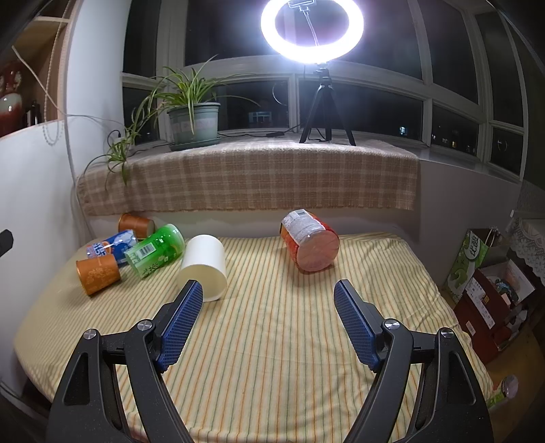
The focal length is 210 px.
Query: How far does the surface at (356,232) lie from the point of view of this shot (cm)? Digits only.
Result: 46.6
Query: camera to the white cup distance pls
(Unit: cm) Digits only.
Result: 26.9
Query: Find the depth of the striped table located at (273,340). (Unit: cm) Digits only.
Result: 23.6
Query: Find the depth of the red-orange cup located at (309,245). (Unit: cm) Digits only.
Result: 32.2
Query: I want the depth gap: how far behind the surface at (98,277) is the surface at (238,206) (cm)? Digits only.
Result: 16.7
